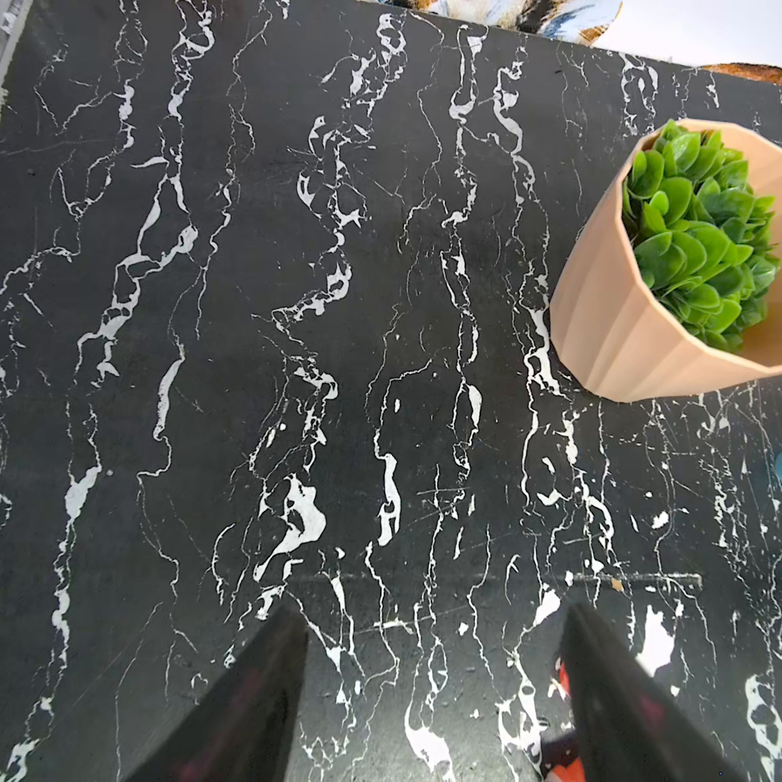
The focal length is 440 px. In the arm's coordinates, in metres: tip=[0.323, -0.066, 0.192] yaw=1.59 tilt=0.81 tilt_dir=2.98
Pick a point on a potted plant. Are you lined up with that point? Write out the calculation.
Potted plant: pixel (633, 354)
Spot straight below the gripper: (384, 571)
Offset right in the image ≈ 0.121 m
Offset up in the image ≈ 0.104 m
Image right, in the arm's axes = (cos(yaw), sin(yaw)) = (cos(1.59), sin(1.59)) = (-0.019, 1.000)
Image up, in the arm's axes = (-sin(yaw), cos(yaw)) = (-1.000, -0.019)
Move = offset right · image right + offset up · image up = 0.121 · (-0.019, 1.000) + 0.104 · (-1.000, -0.019) = (-0.106, 0.119) m
New position = tip + move = (0.323, -0.066) + (-0.106, 0.119) = (0.217, 0.053) m
Length of the move = √((-0.106)² + 0.119²) = 0.159 m
Lined up (within 0.02 m)? 0.159 ≥ 0.02, so no
